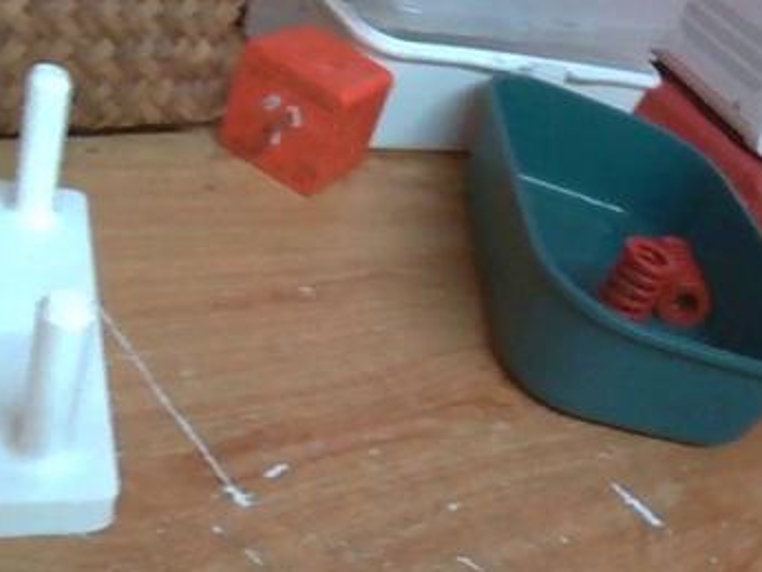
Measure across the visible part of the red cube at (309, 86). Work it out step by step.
Physical span ≈ 8.2 cm
Edges: (277, 180), (327, 34)
Span in pixels = √((327 - 277)² + (180 - 34)²) = 154 px
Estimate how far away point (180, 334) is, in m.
0.336
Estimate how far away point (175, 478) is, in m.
0.287
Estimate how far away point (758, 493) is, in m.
0.419
